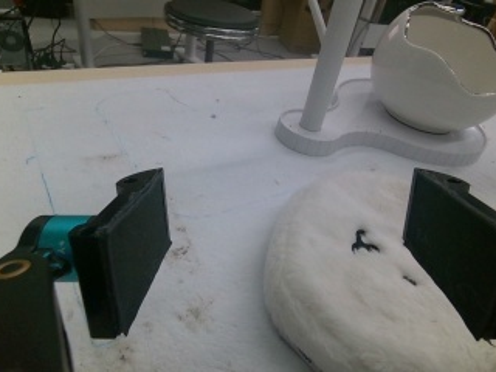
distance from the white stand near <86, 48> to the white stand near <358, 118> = 164 centimetres
